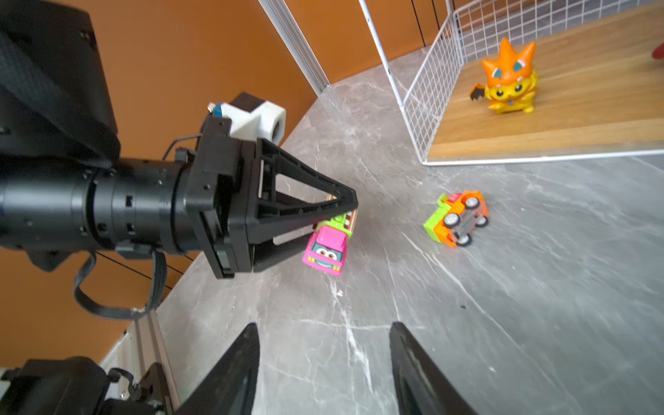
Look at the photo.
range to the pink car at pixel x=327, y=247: 15.9cm
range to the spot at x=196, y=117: 54.5cm
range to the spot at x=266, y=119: 20.4cm
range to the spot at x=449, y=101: 32.2cm
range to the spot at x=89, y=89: 11.7cm
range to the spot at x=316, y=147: 50.5cm
